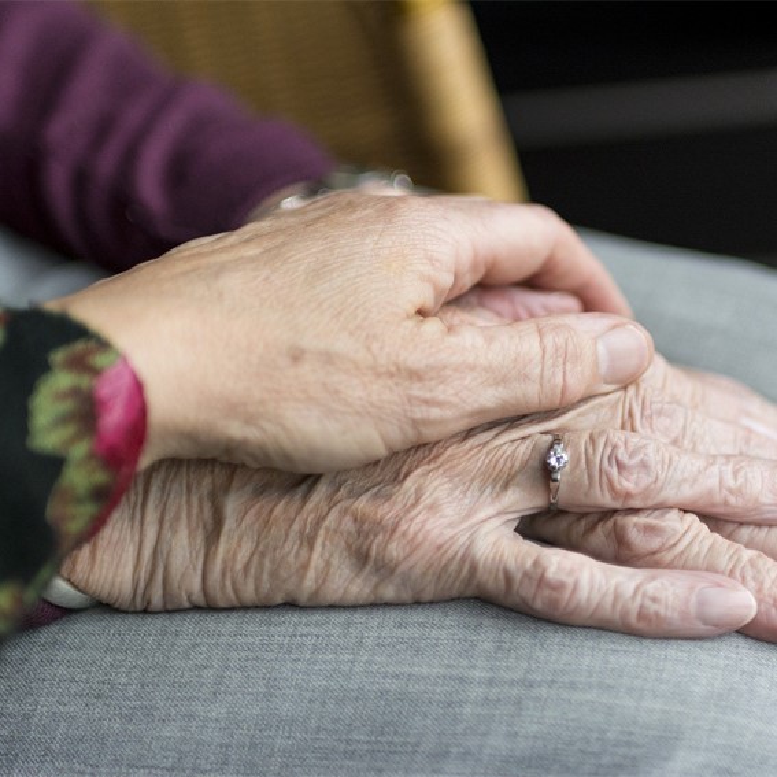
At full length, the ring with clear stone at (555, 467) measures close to 0.7 inches.
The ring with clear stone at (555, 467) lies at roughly 16.4 inches from the camera.
